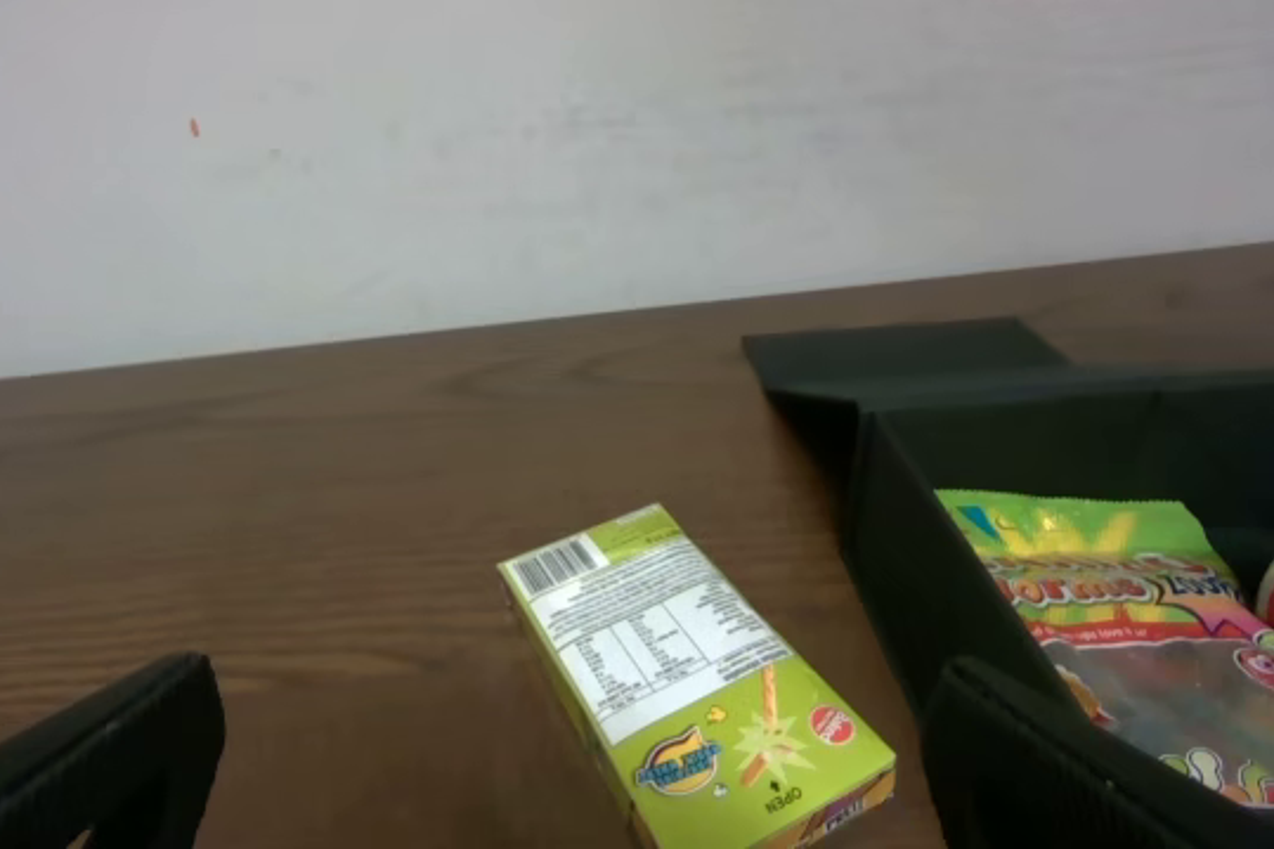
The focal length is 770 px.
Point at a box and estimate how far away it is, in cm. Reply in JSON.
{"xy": [741, 757], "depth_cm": 24.1}
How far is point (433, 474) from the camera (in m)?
0.442
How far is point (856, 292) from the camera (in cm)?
60.8
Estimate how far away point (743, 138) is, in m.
0.557
